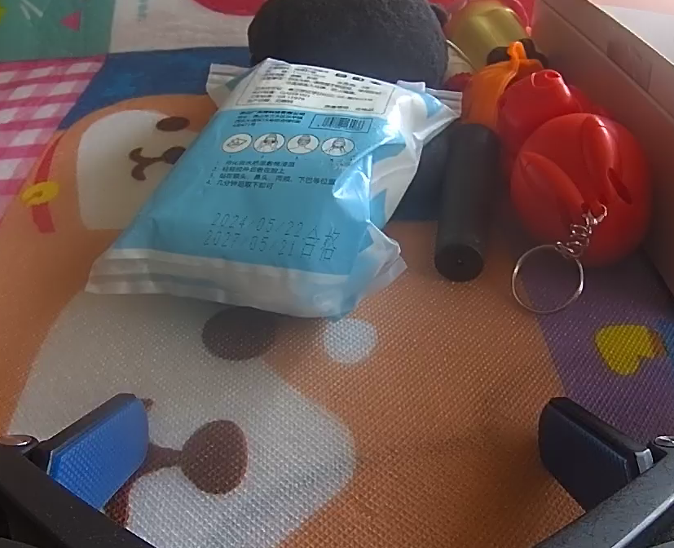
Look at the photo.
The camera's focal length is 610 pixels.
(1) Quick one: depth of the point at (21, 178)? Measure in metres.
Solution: Maybe 0.249 metres.
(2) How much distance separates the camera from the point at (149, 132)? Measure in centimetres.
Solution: About 27.8 centimetres from the camera.
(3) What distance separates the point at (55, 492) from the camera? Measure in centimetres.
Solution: Maybe 8.0 centimetres.
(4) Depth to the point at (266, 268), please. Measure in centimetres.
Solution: It's roughly 16.6 centimetres from the lens.
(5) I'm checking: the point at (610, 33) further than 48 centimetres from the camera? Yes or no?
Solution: no
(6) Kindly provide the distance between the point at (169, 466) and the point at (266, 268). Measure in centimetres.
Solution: Around 5.9 centimetres, point to point.
